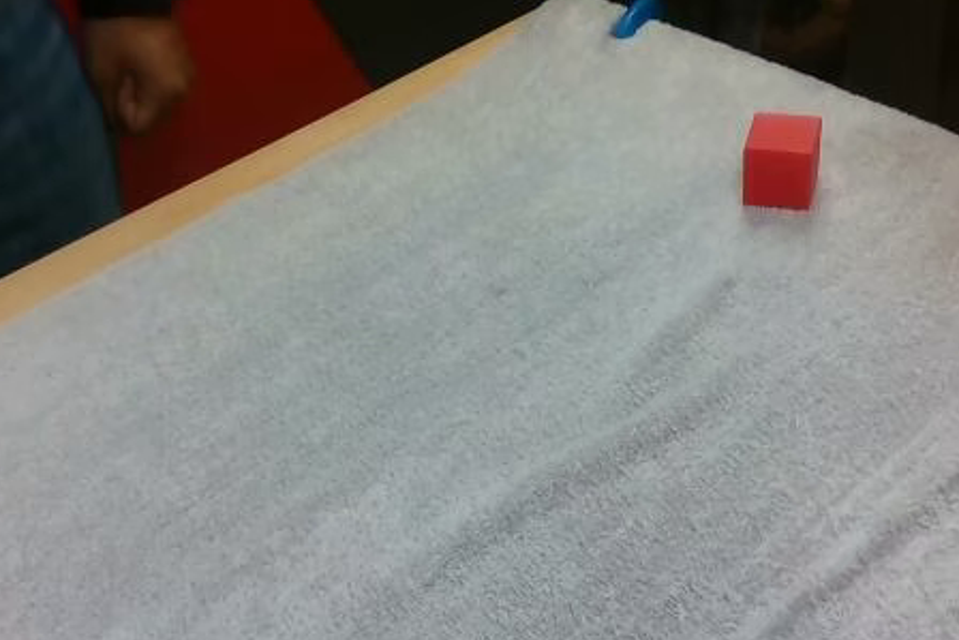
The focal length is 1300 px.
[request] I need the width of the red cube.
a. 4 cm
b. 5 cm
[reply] a.
